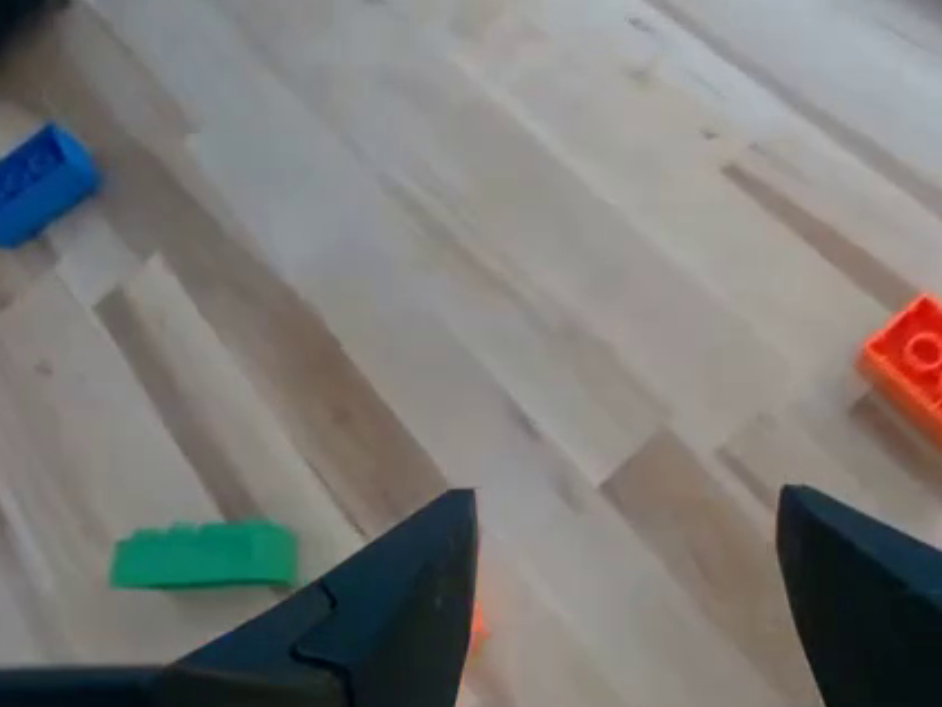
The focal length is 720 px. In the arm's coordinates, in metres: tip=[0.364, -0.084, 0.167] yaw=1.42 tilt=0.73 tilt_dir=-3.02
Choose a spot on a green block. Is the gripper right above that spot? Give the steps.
Green block: pixel (225, 554)
Where the gripper would land: (704, 594)
Error right in the image ≈ -0.187 m
Error up in the image ≈ 0.016 m
Image right, in the arm's axes = (cos(yaw), sin(yaw)) = (cos(1.42), sin(1.42)) = (0.150, 0.989)
Image up, in the arm's axes = (-sin(yaw), cos(yaw)) = (-0.989, 0.150)
Move = error right · image right + error up · image up = -0.187 · (0.150, 0.989) + 0.016 · (-0.989, 0.150) = (-0.044, -0.183) m
Goal = tip + move = (0.364, -0.084) + (-0.044, -0.183) = (0.320, -0.267) m
Length of the move = √((-0.044)² + (-0.183)²) = 0.188 m
Lined up (within 0.02 m)? 0.188 ≥ 0.02, so no
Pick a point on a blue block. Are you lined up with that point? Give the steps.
Blue block: pixel (27, 190)
Where the gripper would land: (704, 594)
Error right in the image ≈ -0.335 m
Error up in the image ≈ 0.206 m
Image right, in the arm's axes = (cos(yaw), sin(yaw)) = (cos(1.42), sin(1.42)) = (0.150, 0.989)
Image up, in the arm's axes = (-sin(yaw), cos(yaw)) = (-0.989, 0.150)
Move = error right · image right + error up · image up = -0.335 · (0.150, 0.989) + 0.206 · (-0.989, 0.150) = (-0.254, -0.300) m
Goal = tip + move = (0.364, -0.084) + (-0.254, -0.300) = (0.110, -0.384) m
Length of the move = √((-0.254)² + (-0.300)²) = 0.393 m
Lined up (within 0.02 m)? 0.393 ≥ 0.02, so no
